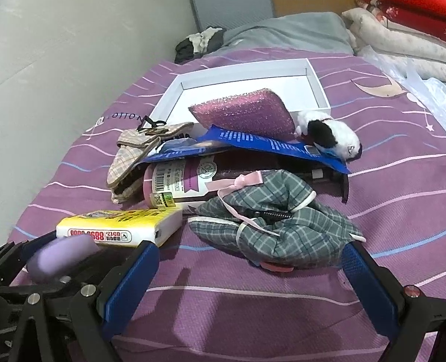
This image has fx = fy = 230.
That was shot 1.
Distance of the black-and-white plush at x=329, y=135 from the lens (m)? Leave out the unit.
0.192
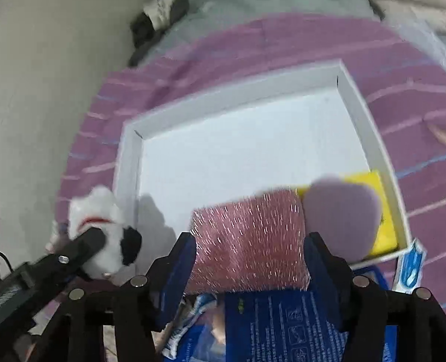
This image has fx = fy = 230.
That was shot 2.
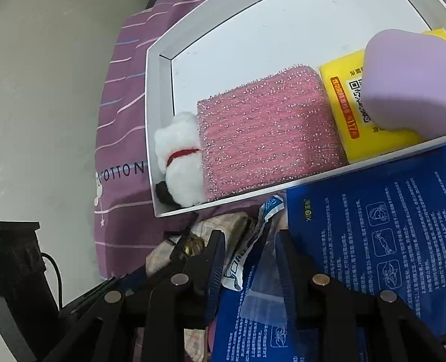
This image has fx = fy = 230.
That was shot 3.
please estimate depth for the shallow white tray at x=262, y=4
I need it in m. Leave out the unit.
0.171
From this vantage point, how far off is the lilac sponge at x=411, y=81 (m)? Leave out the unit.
0.074
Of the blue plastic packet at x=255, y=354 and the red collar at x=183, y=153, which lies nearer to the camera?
blue plastic packet
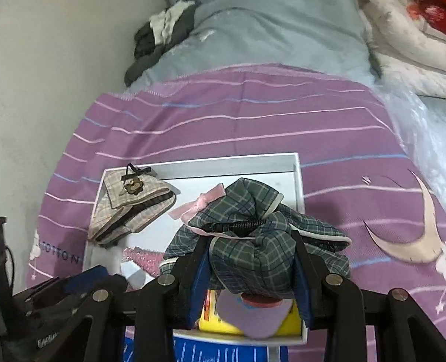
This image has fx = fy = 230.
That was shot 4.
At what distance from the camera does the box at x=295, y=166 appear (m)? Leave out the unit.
0.233
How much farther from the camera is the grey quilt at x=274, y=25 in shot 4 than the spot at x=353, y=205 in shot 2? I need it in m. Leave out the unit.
0.329
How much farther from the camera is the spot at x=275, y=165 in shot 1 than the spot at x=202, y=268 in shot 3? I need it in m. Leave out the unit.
0.093
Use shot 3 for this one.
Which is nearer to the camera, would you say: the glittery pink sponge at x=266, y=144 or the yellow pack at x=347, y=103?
yellow pack
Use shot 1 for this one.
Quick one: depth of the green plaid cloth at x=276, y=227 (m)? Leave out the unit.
0.110
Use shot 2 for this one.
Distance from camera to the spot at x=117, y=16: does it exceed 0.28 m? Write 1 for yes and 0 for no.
1
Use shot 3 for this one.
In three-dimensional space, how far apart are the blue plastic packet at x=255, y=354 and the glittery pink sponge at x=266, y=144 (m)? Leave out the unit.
0.125
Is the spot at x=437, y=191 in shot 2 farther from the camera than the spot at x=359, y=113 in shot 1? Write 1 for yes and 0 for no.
0
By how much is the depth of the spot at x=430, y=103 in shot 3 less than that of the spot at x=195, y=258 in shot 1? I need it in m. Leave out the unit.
0.092
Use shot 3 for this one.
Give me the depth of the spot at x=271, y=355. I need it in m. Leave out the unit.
0.088
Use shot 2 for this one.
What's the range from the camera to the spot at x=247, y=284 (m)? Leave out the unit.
0.154
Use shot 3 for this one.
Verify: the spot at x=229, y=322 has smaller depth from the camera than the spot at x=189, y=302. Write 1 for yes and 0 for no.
0
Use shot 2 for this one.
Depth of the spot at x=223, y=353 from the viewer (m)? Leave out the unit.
0.131
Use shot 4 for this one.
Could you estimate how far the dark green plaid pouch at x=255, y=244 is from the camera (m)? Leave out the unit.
0.094
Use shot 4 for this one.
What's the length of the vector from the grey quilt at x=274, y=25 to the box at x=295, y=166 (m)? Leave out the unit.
0.447
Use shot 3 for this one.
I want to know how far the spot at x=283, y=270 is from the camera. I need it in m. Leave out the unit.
0.091
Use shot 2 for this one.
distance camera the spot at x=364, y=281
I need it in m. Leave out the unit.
0.067
